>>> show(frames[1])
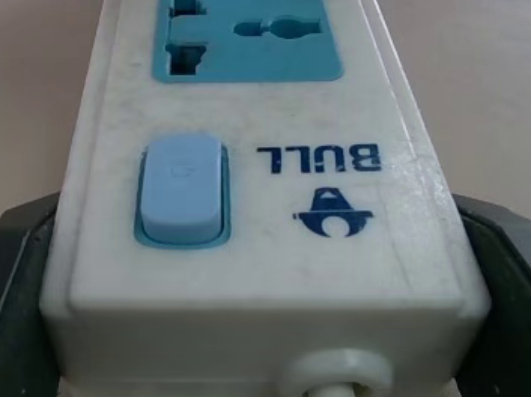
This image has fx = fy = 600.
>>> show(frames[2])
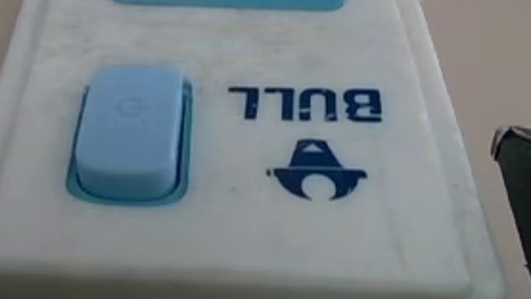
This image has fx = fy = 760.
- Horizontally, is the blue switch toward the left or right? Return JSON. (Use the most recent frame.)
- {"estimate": "left"}
